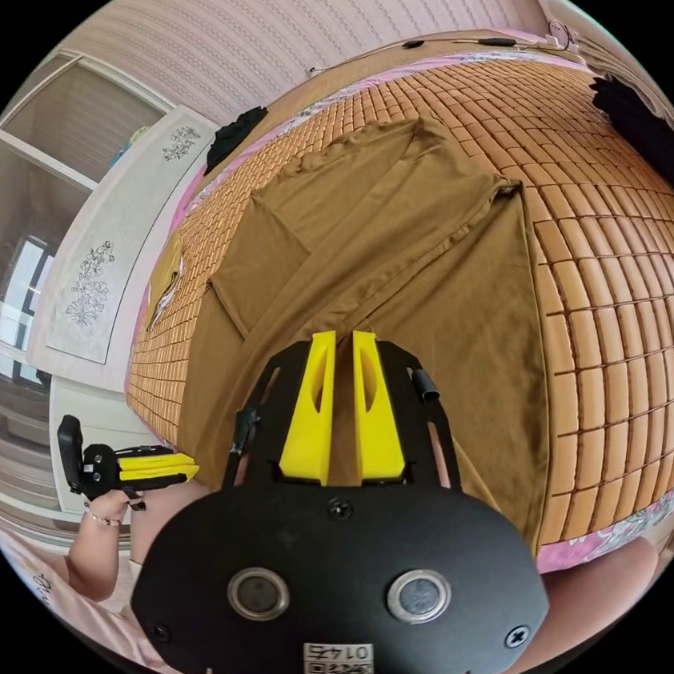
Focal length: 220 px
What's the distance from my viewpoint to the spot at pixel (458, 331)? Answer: Approximately 139 mm.
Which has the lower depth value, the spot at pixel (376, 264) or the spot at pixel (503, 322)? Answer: The spot at pixel (503, 322).
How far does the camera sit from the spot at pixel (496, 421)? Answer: Approximately 112 mm.
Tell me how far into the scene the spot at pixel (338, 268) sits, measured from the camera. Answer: Approximately 208 mm.
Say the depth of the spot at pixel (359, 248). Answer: Approximately 202 mm.
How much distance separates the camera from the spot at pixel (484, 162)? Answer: Approximately 158 mm.
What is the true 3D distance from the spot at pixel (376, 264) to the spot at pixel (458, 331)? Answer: Approximately 91 mm.
